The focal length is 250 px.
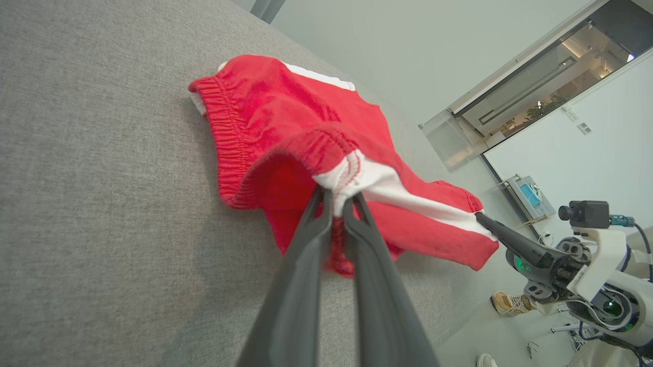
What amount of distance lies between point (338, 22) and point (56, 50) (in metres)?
0.716

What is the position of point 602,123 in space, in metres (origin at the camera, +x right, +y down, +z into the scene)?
(2.962, -0.587, 2.501)

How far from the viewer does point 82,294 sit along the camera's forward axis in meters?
0.097

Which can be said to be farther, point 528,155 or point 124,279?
point 528,155

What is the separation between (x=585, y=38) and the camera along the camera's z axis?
3125mm

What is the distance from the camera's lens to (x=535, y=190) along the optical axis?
9.122ft

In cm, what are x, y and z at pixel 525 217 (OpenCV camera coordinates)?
(230.2, 46.6, 280.9)

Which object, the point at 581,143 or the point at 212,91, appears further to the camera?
the point at 581,143

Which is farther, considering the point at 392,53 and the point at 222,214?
the point at 392,53

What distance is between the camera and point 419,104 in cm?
112.6

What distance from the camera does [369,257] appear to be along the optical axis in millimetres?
69

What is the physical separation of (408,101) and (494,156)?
2895 mm

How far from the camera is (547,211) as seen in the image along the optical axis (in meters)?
2.630

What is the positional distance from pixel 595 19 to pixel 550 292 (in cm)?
463.5

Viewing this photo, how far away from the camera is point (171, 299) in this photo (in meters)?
0.117

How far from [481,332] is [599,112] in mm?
3142

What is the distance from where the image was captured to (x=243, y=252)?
0.496 ft

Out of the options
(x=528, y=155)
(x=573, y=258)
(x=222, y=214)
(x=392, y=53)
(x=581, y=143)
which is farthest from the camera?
(x=528, y=155)

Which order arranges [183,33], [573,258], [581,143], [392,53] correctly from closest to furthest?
[183,33] → [573,258] → [392,53] → [581,143]

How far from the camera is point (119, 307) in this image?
0.339ft

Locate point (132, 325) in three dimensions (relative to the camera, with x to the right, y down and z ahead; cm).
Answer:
(-8.4, 6.4, 10.4)

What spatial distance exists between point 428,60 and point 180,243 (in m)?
1.023

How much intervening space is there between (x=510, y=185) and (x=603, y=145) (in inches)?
37.49
